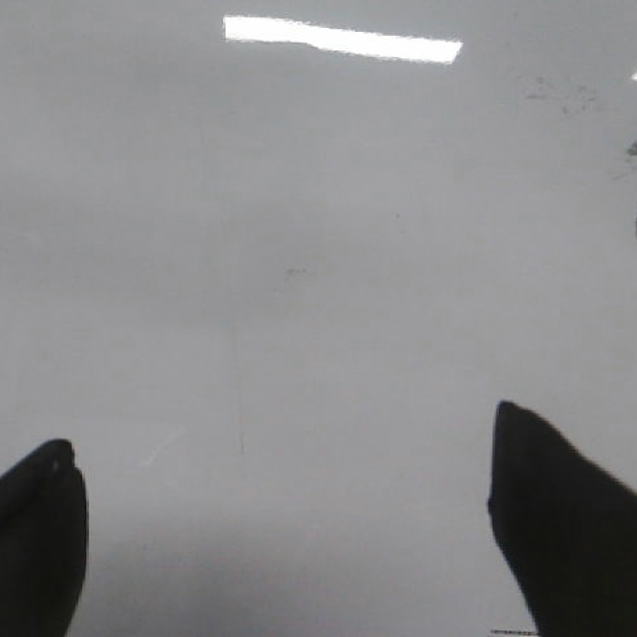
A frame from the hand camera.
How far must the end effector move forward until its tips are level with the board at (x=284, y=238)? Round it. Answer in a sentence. Along where the gripper points, the separation between its tips and the board at (x=284, y=238) is 20 centimeters.
